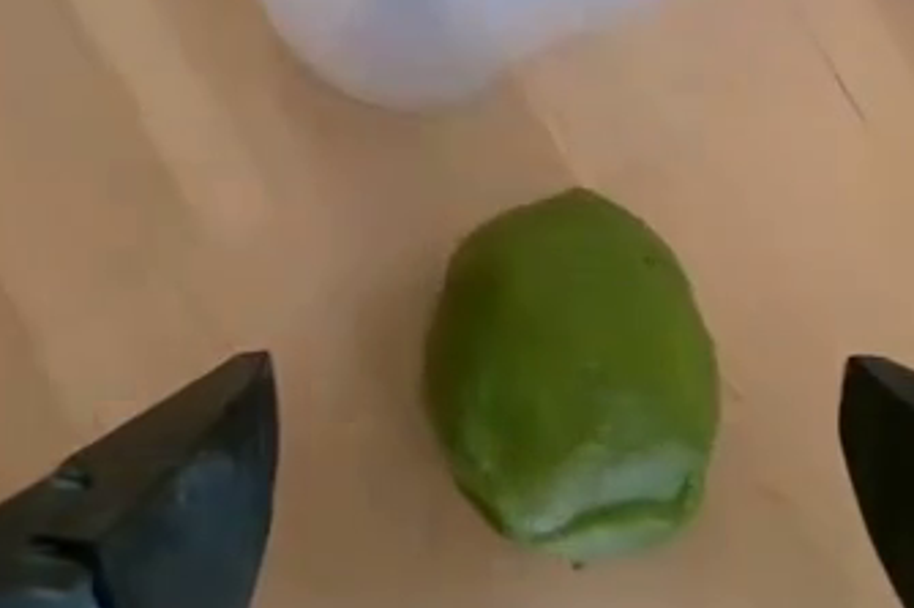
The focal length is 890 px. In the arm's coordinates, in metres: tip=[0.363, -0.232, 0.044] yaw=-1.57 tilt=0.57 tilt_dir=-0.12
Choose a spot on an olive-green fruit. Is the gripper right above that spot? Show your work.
Olive-green fruit: at (574, 366)
Going straight down, the gripper lands at: (560, 413)
Error right in the picture ~ 0.002 m
Error up in the picture ~ 0.006 m
Picture right, in the arm's axes = (cos(yaw), sin(yaw)) = (cos(-1.57), sin(-1.57)) = (0.001, -1.000)
Picture up, in the arm's axes = (-sin(yaw), cos(yaw)) = (1.000, 0.001)
Move = error right * picture right + error up * picture up = 0.002 * (0.001, -1.000) + 0.006 * (1.000, 0.001) = (0.006, -0.002) m
New position = tip + move = (0.363, -0.232) + (0.006, -0.002) = (0.369, -0.234) m
Length of the move = sqrt(0.006**2 + (-0.002)**2) = 0.006 m
Lined up (within 0.02 m)? 0.006 < 0.02, so yes
